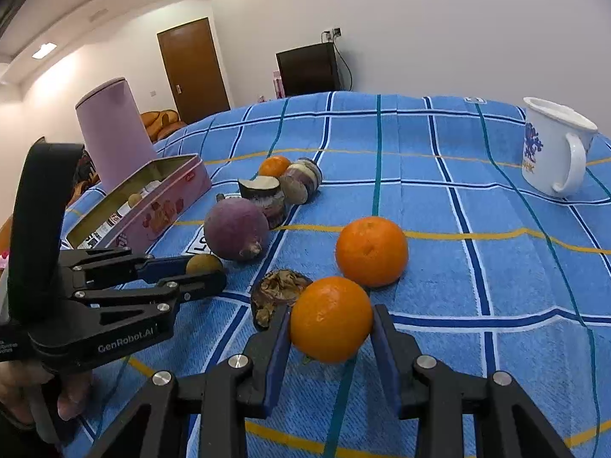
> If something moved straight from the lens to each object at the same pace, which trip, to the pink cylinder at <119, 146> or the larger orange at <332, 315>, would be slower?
The pink cylinder.
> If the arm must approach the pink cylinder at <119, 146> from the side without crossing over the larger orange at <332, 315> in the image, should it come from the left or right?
Left.
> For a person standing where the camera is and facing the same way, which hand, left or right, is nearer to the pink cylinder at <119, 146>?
Left.
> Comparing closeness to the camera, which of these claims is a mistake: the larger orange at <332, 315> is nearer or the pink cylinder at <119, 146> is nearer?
The pink cylinder is nearer.
